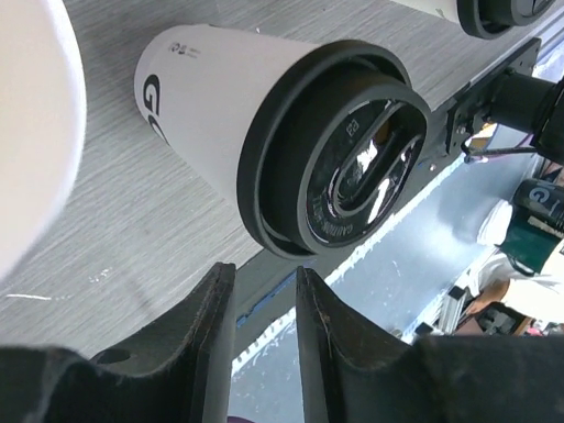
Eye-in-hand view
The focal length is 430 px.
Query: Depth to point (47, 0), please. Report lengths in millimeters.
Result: approximately 69 millimeters
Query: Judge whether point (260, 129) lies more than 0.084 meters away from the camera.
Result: yep
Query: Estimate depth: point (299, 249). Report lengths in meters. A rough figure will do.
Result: approximately 0.17 meters
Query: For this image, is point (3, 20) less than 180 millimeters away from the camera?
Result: yep
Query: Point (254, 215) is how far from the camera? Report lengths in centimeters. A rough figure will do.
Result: approximately 15 centimeters
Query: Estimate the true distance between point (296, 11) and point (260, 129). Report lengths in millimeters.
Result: approximately 165 millimeters
